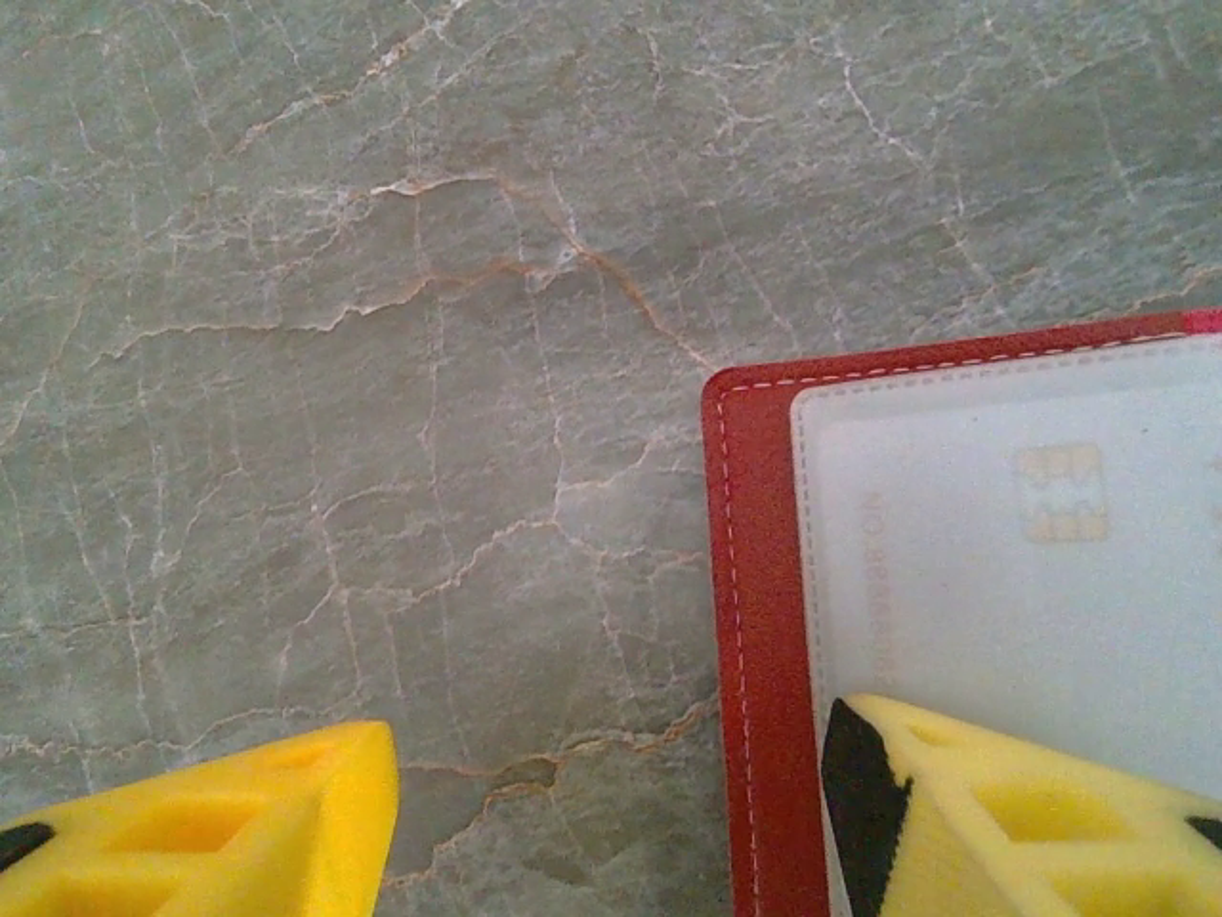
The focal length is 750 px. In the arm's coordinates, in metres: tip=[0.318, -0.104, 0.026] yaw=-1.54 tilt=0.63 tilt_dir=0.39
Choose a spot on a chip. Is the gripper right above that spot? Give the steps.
Chip: at (1060, 493)
Spot straight below the gripper: (641, 712)
Error right in the image ≈ 0.055 m
Error up in the image ≈ 0.029 m
Image right, in the arm's axes = (cos(yaw), sin(yaw)) = (cos(-1.54), sin(-1.54)) = (0.031, -1.000)
Image up, in the arm's axes = (-sin(yaw), cos(yaw)) = (1.000, 0.031)
Move = error right × image right + error up × image up = 0.055 × (0.031, -1.000) + 0.029 × (1.000, 0.031) = (0.031, -0.054) m
New position = tip + move = (0.318, -0.104) + (0.031, -0.054) = (0.349, -0.158) m
Length of the move = √(0.031² + (-0.054)²) = 0.062 m
Lined up (within 0.02 m)? 0.062 ≥ 0.02, so no
